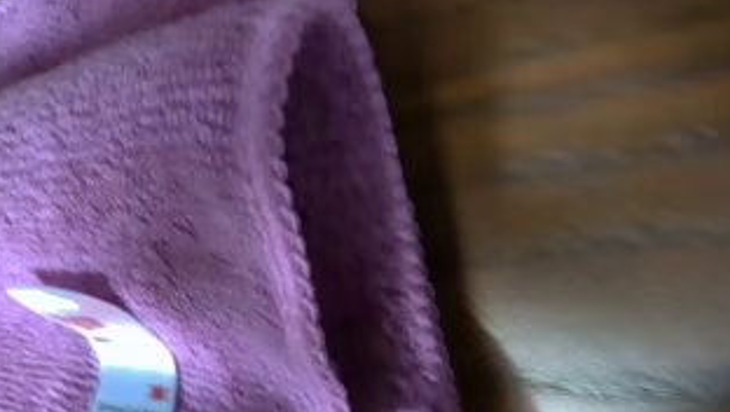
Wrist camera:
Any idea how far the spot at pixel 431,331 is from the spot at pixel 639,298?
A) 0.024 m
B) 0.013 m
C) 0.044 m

A)

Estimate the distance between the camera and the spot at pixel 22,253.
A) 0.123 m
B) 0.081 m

A)

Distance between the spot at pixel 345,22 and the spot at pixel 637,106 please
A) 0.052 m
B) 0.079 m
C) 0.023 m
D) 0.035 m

D)

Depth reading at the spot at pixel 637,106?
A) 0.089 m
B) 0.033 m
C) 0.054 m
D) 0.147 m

A)

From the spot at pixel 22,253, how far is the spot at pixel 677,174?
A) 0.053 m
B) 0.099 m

B)

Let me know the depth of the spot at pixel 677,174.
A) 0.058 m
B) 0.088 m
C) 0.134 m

B)

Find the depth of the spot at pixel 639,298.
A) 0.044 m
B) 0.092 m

B)

